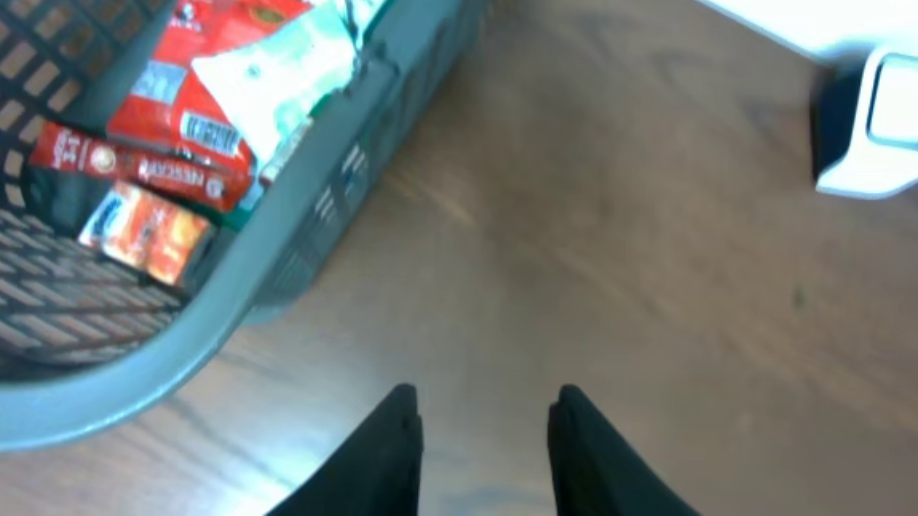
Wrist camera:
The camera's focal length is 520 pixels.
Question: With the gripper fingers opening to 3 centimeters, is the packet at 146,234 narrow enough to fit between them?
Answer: No.

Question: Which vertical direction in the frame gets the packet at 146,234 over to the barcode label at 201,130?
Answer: Up.

